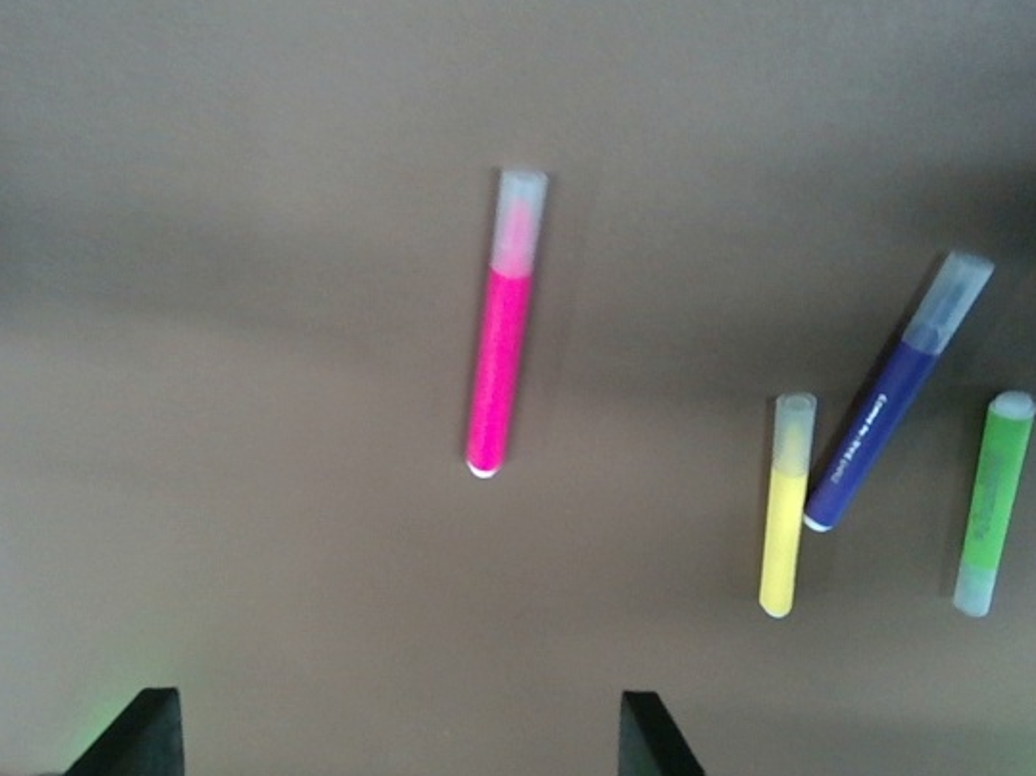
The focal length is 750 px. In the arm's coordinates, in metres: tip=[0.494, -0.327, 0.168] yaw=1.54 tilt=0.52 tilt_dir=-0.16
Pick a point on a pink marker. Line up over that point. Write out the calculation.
Pink marker: at (521, 196)
Where the gripper would land: (450, 365)
Error right in the picture ≈ 0.027 m
Error up in the picture ≈ 0.072 m
Picture right, in the arm's axes = (cos(yaw), sin(yaw)) = (cos(1.54), sin(1.54)) = (0.031, 1.000)
Picture up, in the arm's axes = (-sin(yaw), cos(yaw)) = (-1.000, 0.031)
Move = error right × picture right + error up × picture up = 0.027 × (0.031, 1.000) + 0.072 × (-1.000, 0.031) = (-0.071, 0.029) m
Goal = tip + move = (0.494, -0.327) + (-0.071, 0.029) = (0.423, -0.298) m
Distance to move = √((-0.071)² + 0.029²) = 0.077 m
Lined up to begin with (within 0.02 m)? 0.077 ≥ 0.02, so no
